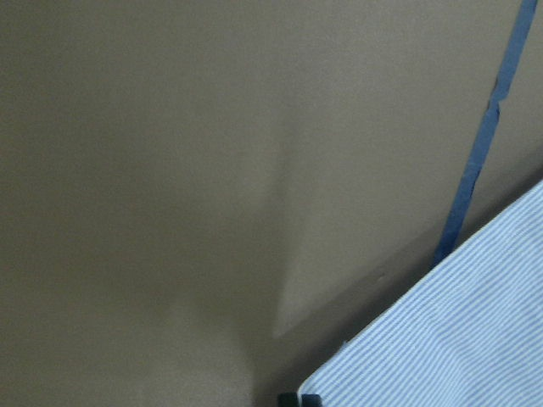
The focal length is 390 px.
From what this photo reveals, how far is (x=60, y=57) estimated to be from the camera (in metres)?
0.136

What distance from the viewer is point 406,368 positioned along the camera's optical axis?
0.167m

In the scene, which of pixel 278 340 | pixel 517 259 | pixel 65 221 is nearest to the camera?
pixel 65 221

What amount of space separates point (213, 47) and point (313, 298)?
110mm

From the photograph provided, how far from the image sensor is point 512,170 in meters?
0.196

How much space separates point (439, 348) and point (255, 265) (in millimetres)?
91

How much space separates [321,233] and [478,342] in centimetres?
9.2

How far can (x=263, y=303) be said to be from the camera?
16.4 cm

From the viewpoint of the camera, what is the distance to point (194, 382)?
15.9cm

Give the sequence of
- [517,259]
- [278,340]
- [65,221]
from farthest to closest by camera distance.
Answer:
1. [517,259]
2. [278,340]
3. [65,221]

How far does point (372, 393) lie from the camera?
0.526 feet

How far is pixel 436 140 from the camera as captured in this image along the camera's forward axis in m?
0.183

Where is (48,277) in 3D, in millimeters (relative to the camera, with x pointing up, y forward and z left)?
(-26, 141, 80)

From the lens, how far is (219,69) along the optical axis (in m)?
0.153

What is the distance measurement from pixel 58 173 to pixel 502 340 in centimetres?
20.6

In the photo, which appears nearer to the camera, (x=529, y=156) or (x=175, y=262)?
(x=175, y=262)

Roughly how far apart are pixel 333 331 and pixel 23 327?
0.399ft

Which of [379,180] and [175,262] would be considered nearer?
[175,262]

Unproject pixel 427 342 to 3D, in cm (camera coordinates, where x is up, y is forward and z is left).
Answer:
(-6.0, 17.2, -6.8)

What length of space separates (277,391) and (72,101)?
0.461 ft

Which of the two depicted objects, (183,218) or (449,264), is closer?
(183,218)

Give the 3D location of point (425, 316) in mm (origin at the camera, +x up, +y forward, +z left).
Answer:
(-49, 173, -67)

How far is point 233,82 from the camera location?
15.5cm
